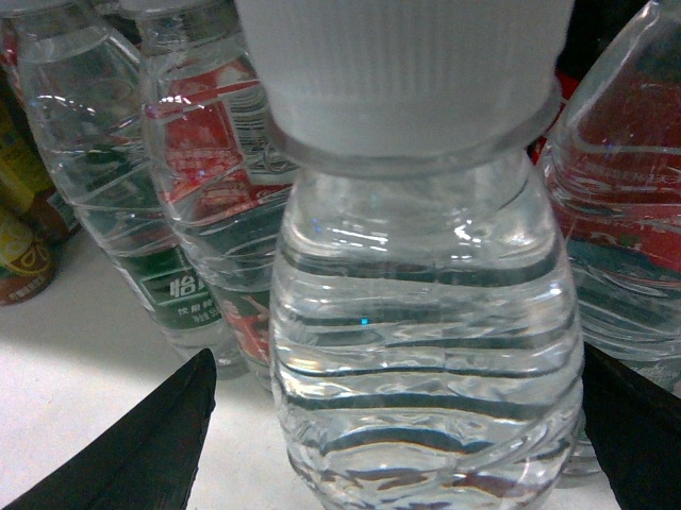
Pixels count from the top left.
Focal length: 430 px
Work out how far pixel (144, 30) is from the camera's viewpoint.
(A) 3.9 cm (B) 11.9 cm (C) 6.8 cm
(B) 11.9 cm
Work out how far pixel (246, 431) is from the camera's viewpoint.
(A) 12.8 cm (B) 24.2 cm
(B) 24.2 cm
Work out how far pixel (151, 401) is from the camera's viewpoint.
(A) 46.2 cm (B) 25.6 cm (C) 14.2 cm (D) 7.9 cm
(D) 7.9 cm
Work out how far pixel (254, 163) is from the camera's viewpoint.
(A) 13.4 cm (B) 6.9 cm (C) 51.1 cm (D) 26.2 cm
(A) 13.4 cm
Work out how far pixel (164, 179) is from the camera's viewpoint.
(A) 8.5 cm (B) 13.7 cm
(B) 13.7 cm
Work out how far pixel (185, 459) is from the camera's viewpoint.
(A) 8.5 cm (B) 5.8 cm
(A) 8.5 cm
